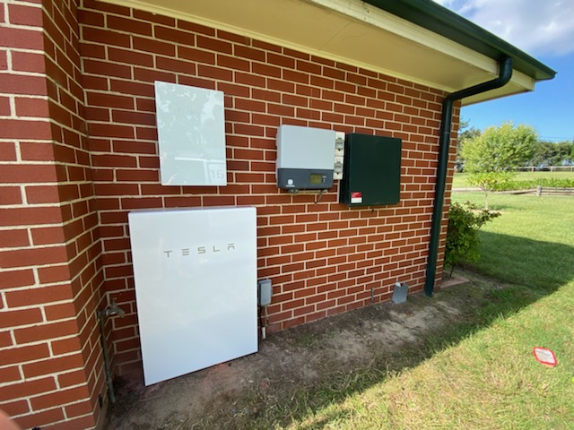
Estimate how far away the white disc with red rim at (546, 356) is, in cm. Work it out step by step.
Edges: (532, 352), (557, 360)
Real size ≈ 20.5 cm
Apparent size = √((557 - 532)² + (360 - 352)²) = 26 px
Focal length ≈ 240 px
Depth = focal length × real size / apparent size = 240 × 20.5 / 26 = 189.2 cm
